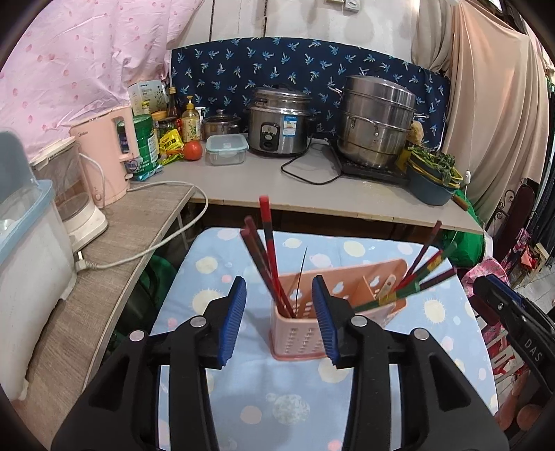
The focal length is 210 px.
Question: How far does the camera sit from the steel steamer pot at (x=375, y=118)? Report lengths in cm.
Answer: I'd estimate 58 cm.

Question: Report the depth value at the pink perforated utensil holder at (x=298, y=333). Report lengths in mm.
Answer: 213 mm or so.

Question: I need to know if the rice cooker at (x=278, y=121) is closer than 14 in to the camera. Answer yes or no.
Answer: No

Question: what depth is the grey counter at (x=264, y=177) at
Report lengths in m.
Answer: That's 0.66 m.

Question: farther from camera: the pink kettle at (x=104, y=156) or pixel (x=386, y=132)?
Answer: I think pixel (x=386, y=132).

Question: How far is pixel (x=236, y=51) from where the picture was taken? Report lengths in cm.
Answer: Maybe 74 cm.

